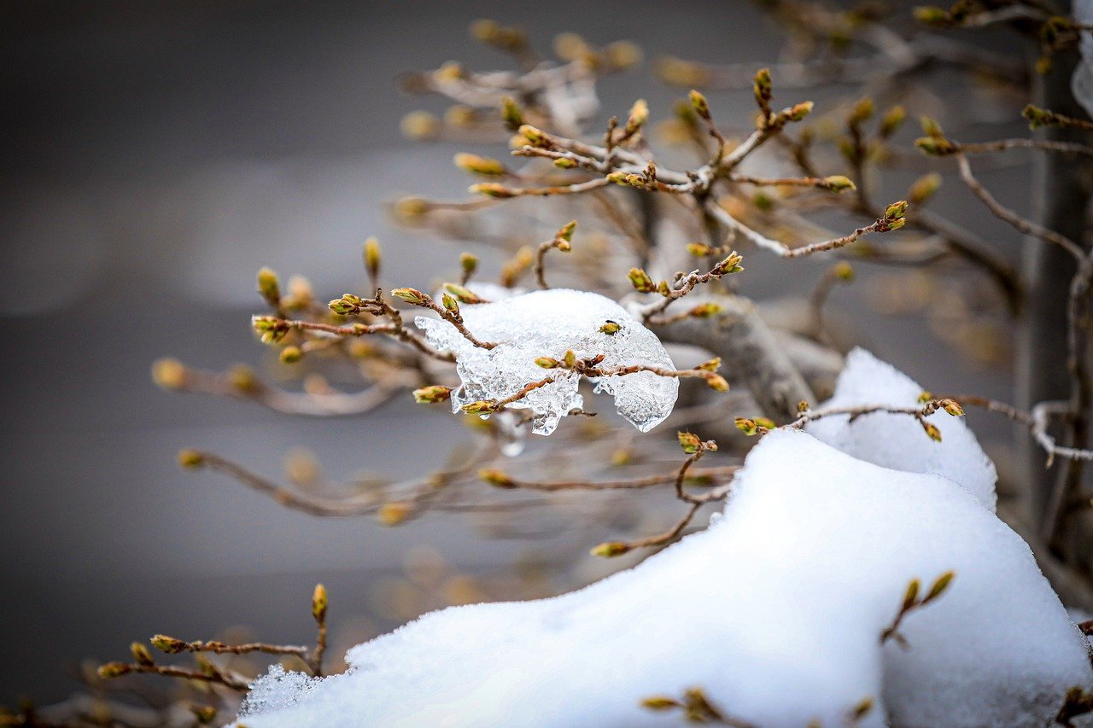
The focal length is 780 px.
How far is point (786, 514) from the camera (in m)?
0.16
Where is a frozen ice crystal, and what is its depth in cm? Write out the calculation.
Position in the image: (554, 339)
Edges: (414, 322), (676, 381)
Apparent span = sqrt((676 - 414)^2 + (381 - 322)^2) = 269 px
Real span ≈ 6.2 cm
Depth = focal length * real span / apparent span = 780 * 6.2 / 269 = 18.0 cm
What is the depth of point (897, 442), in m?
0.19
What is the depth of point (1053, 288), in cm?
25.3
